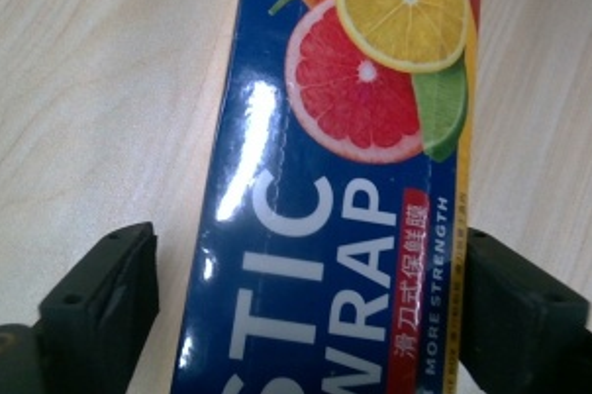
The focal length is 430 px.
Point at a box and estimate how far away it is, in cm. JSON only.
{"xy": [318, 355], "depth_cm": 6.9}
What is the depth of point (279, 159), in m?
0.074
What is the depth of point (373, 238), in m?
0.073
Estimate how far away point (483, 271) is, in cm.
7.3
